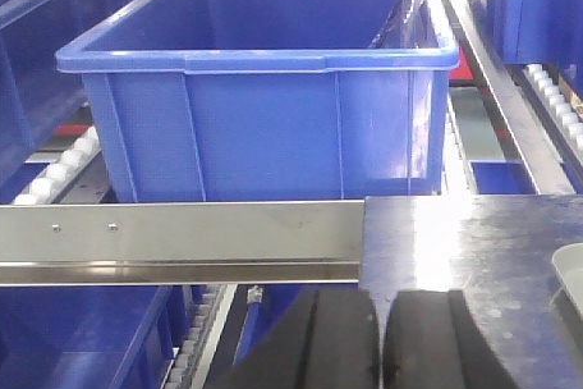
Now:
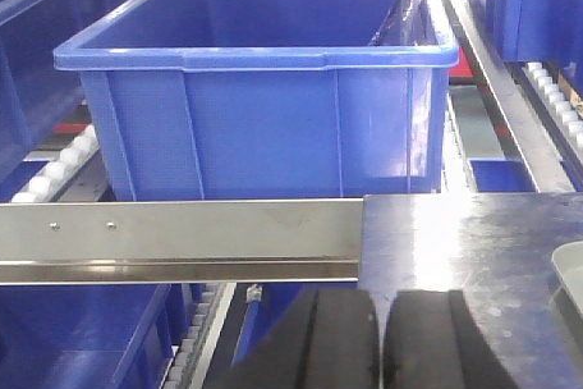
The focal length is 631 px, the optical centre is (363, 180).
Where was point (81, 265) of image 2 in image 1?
[82, 266]
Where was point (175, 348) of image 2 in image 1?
[176, 350]
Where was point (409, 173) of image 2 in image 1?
[410, 175]
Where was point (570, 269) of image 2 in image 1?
[571, 270]
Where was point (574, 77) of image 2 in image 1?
[575, 79]
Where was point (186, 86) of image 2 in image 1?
[187, 88]
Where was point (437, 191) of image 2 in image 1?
[438, 193]
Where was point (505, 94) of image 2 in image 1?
[506, 95]
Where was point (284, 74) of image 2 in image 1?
[285, 77]
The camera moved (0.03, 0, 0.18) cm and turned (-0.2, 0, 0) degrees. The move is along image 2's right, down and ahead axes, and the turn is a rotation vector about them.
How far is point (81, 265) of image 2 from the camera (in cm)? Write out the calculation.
Same point in image 1: (82, 266)
Lens distortion: small
Without the rotation = (82, 266) rotated by (0.2, 0, 0) degrees = (82, 264)
Shift in x = 82 − 81 = 1 px, too small to triangulate
Estimated depth ≈ 63.0 cm
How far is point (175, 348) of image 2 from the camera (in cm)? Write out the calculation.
Same point in image 1: (176, 350)
Lens distortion: small
Without the rotation = (176, 350) rotated by (0.2, 0, 0) degrees = (176, 348)
Shift in x = 176 − 175 = 1 px, too small to triangulate
Estimated depth ≈ 117.3 cm
